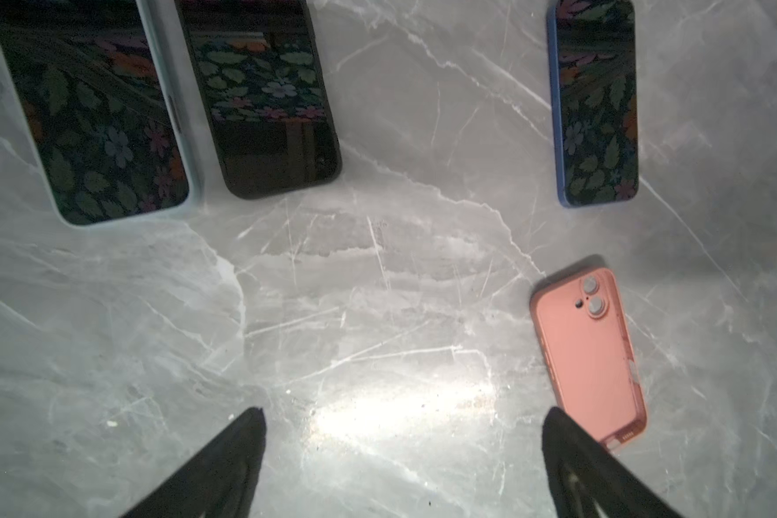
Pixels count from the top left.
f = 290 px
fingers to the black phone seen at (261, 90) how far
In cm, please.

approximately 19.4 cm

gripper pushed 8 cm where it points... still short of the pale-cased phone seen at (96, 112)?

yep

Give the lateral move that would center the gripper on the pale-cased phone seen at (96, 112). In cm, please.

left: 17.5 cm

